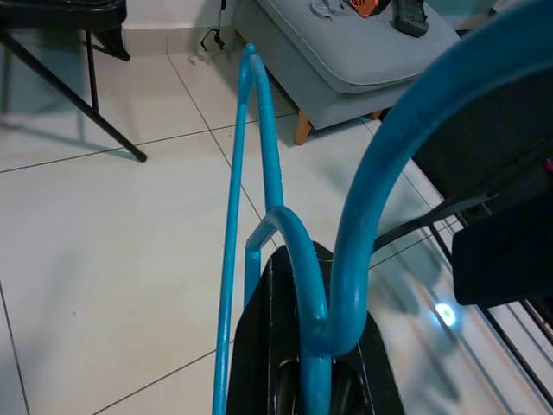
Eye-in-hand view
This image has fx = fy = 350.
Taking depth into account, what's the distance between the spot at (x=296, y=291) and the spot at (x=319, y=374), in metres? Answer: 0.016 metres
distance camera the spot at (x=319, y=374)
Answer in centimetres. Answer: 6.2 centimetres
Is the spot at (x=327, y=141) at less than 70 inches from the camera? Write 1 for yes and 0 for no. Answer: 1
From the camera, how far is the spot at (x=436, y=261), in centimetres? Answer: 104.5 centimetres
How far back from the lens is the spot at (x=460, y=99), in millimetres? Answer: 52 millimetres
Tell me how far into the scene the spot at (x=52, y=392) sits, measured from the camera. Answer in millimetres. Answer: 621 millimetres
